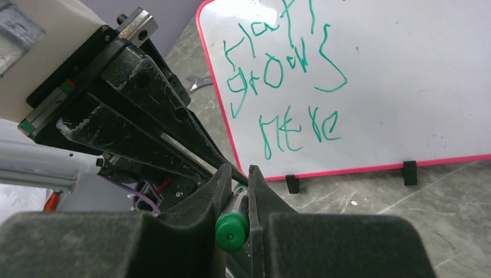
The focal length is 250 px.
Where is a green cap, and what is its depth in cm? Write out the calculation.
Location: (232, 226)
Edges: (232, 213), (232, 252)
Apparent span = 252 - 213 = 39 px
True span ≈ 1.3 cm
Distance from the camera = focal length * true span / apparent span = 250 * 1.3 / 39 = 8.3 cm
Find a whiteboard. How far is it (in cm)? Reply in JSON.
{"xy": [352, 78], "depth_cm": 30.2}
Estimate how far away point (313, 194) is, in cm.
37.4
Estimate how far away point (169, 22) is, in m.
0.666
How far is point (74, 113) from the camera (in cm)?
11.0
